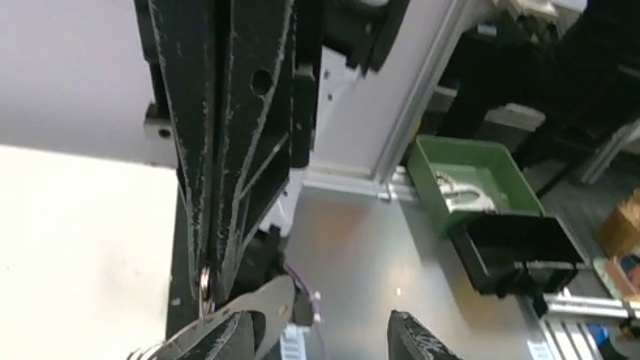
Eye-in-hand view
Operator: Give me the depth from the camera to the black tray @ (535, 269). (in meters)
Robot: 0.815 meters.
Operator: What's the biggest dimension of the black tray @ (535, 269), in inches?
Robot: 7.3 inches.
